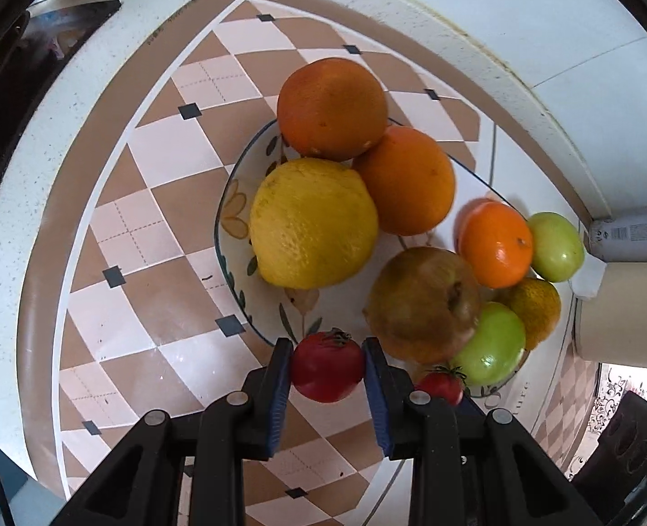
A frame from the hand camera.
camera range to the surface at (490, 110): 23.1 cm
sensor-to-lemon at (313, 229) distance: 10.7 cm
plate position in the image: (229, 200)
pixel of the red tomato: (326, 367)
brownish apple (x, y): (420, 303)
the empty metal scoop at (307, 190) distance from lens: Not visible
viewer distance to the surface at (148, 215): 14.6 cm
